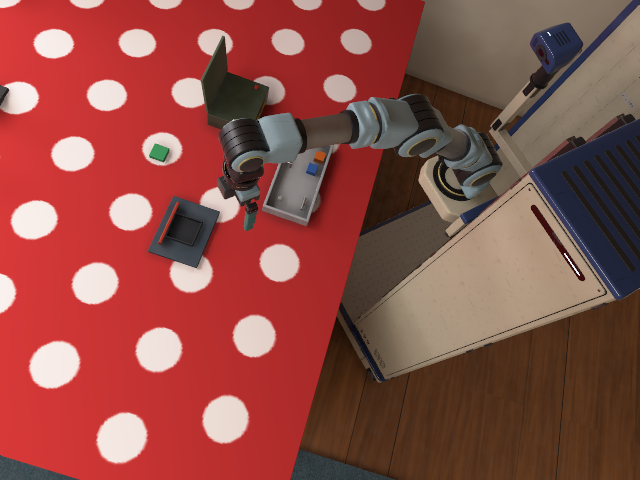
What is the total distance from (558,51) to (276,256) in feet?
2.879

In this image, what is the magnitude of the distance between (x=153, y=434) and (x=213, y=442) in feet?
0.477

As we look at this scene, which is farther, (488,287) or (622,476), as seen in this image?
(622,476)

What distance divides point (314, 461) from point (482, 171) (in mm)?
1327

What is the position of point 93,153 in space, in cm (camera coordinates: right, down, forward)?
(-65.3, -25.0, 146.6)

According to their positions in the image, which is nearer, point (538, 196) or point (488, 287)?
point (538, 196)

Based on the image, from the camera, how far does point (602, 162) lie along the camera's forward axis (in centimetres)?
91.4

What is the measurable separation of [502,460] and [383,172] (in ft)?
4.618

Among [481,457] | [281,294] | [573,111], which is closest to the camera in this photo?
[281,294]

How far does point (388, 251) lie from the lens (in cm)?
221.9

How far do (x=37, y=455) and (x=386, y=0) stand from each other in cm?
181.4

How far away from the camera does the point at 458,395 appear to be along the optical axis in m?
2.211

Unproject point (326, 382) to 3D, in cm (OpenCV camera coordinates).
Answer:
(2.7, 59.6, 212.6)

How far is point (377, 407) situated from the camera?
6.981 feet

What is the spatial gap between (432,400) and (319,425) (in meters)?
0.504

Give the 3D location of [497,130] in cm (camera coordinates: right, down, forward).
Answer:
(53.8, -33.2, 154.0)

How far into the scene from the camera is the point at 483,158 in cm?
121.9

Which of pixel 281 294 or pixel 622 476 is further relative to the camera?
pixel 622 476

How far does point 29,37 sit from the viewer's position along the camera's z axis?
156.3 centimetres

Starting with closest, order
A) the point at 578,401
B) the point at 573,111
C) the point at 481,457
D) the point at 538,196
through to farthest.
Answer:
the point at 538,196
the point at 573,111
the point at 481,457
the point at 578,401

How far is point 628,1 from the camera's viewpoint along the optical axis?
2.104 m

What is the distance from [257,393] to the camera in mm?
1313

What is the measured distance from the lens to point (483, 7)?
231.5cm
